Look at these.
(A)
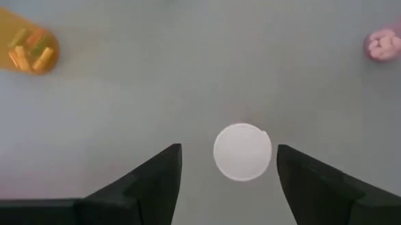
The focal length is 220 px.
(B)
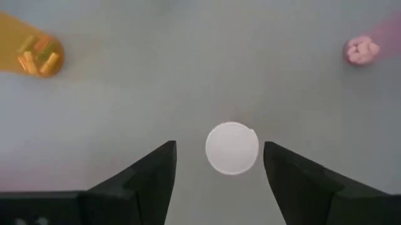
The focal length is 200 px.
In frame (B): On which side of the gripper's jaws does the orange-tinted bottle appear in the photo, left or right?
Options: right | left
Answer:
left
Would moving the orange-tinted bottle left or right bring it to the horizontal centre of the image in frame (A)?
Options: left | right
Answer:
right
